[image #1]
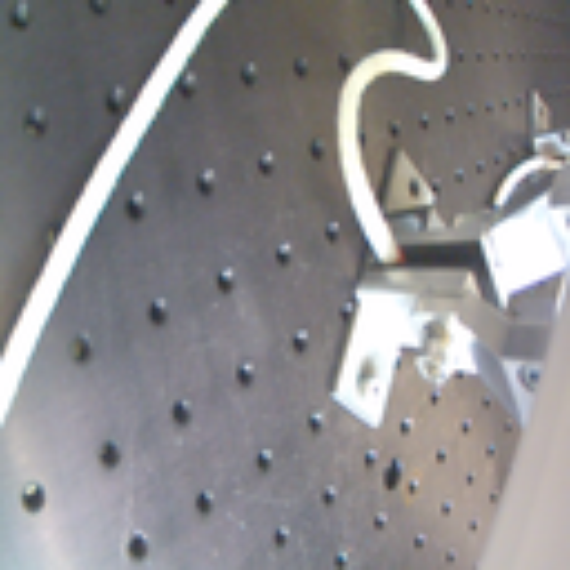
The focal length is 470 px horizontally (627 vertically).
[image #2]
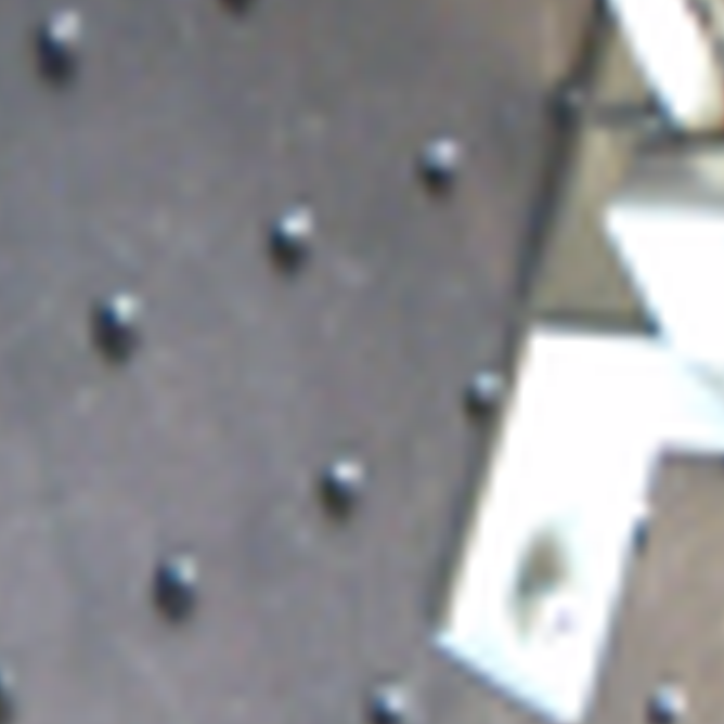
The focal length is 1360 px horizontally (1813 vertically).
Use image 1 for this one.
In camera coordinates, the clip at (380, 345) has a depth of 0.180 m.
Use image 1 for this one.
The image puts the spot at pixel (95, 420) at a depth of 0.117 m.
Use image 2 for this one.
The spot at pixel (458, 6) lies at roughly 0.170 m from the camera.
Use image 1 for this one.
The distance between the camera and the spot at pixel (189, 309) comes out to 0.135 m.
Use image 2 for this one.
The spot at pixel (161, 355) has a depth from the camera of 0.148 m.
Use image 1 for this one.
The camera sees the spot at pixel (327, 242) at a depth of 0.167 m.
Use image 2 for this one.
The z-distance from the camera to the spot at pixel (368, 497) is 0.165 m.
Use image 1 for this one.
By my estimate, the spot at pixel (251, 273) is 0.148 m from the camera.
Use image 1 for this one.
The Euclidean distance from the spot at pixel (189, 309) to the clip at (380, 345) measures 0.081 m.
